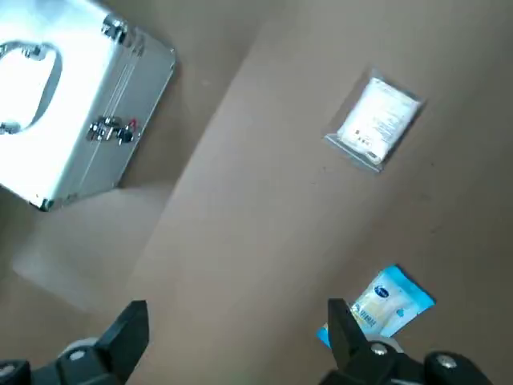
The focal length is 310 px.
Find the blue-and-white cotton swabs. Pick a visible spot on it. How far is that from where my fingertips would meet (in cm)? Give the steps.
Where the fingertips would meet: pixel (240, 302), depth ≈ 15.6 cm
Blue-and-white cotton swabs: pixel (383, 306), depth ≈ 49.5 cm
Forward = object depth − fingertip depth = 49.5 − 15.6 = 33.9 cm
Right of the fingertips ≈ 21.0 cm
Down from the fingertips ≈ 12.6 cm
Distance = √(forward² + right² + down²) = √(33.9² + 21.0² + 12.6²) = 41.8 cm
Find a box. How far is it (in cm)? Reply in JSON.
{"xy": [72, 120], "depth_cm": 35.0}
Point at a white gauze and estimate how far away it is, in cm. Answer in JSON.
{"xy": [375, 122], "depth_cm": 42.9}
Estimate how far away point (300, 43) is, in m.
0.441
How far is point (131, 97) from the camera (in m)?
0.403
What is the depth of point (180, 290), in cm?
55.2
